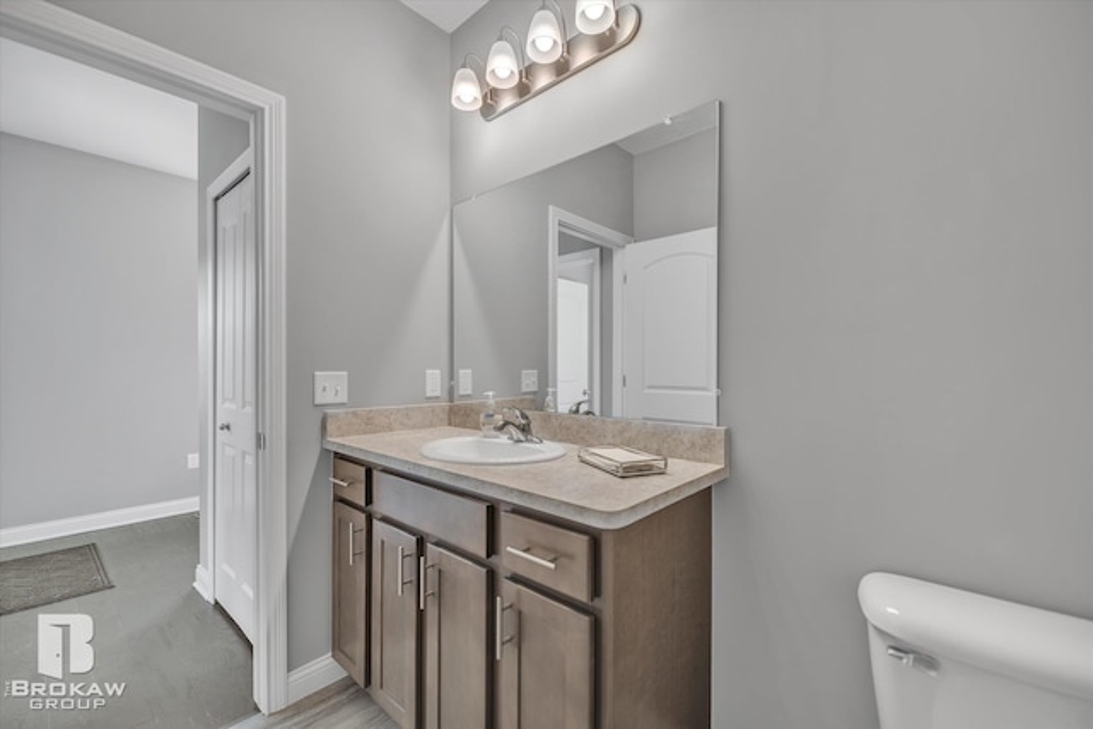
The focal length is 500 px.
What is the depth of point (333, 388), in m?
1.77
